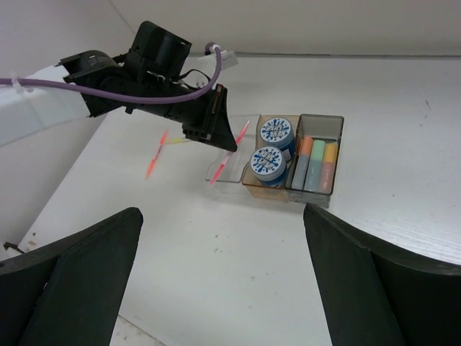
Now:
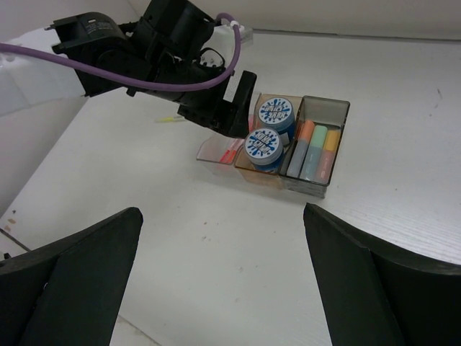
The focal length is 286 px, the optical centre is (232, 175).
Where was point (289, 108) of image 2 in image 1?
[288, 126]
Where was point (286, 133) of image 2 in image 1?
[287, 150]
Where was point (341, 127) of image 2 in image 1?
[337, 140]
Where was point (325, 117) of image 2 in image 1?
[322, 132]
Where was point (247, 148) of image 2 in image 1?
[252, 165]
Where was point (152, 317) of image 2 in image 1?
[171, 329]
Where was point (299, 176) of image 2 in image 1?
[303, 188]
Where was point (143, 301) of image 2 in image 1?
[162, 315]
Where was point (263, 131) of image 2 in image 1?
[266, 149]
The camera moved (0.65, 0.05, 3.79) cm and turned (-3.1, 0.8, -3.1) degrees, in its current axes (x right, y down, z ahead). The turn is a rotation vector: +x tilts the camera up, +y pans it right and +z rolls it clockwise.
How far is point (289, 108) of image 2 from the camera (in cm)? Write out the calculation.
Match in image 1: (288, 126)
Lens distortion: small
With the camera's turn undone = (288, 126) rotated by (3.1, -0.8, 3.1) degrees = (287, 113)
Disparity in y = 113 − 108 = 5 px, too small to triangulate
Depth ≈ 48.7 cm
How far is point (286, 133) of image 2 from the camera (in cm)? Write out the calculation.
Match in image 1: (287, 150)
Lens distortion: small
With the camera's turn undone = (287, 150) rotated by (3.1, -0.8, 3.1) degrees = (285, 137)
Disparity in y = 137 − 133 = 4 px, too small to triangulate
Depth ≈ 49.9 cm
